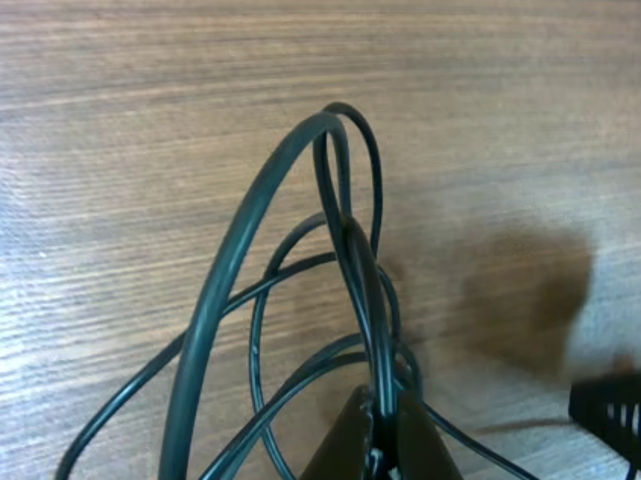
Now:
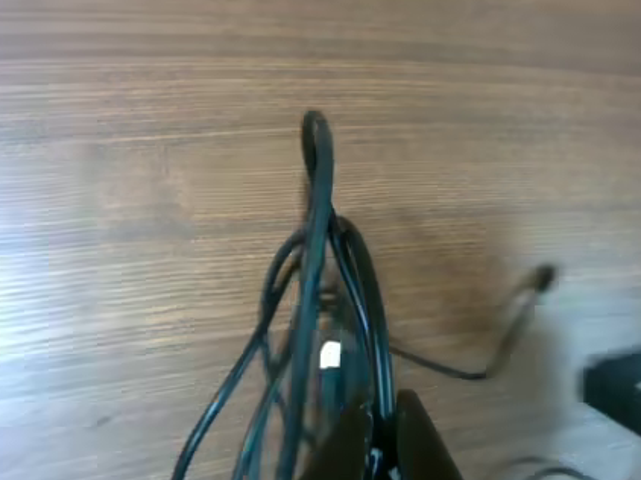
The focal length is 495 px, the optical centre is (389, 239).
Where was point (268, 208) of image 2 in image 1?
[147, 201]
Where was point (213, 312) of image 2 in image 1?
[78, 349]
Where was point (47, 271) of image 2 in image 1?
out of view
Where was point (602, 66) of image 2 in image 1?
out of view
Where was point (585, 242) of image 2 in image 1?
[571, 213]
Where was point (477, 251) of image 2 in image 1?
[437, 235]
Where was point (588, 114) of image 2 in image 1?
[569, 51]
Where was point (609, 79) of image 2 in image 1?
[594, 5]
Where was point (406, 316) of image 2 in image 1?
[348, 328]
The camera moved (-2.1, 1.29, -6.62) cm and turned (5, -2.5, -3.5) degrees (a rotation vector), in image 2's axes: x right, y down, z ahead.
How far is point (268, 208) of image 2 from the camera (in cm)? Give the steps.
Match in image 1: (147, 201)
Lens distortion: small
Without the rotation = (147, 201) rotated by (-5, 2.5, 3.5) degrees = (176, 231)
Disparity in x = 176 - 268 = -92 px
Pixels from centre = 176 - 389 = -213 px
Depth = (focal length * move right - pixels from centre * move ahead) / disparity = (495 * (-2.1) - (-213) * (-6.62)) / (-92) = (-1039.5 - 1410.06) / (-92) = -2449.56 / (-92) = 26.6 cm
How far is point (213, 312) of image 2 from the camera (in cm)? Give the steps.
Match in image 1: (78, 349)
Lens distortion: small
Without the rotation = (78, 349) rotated by (-5, 2.5, 3.5) degrees = (94, 373)
Disparity in x = 94 - 213 = -119 px
Pixels from centre = 94 - 389 = -295 px
Depth = (focal length * move right - pixels from centre * move ahead) / disparity = (495 * (-2.1) - (-295) * (-6.62)) / (-119) = (-1039.5 - 1952.9) / (-119) = -2992.4 / (-119) = 25.1 cm
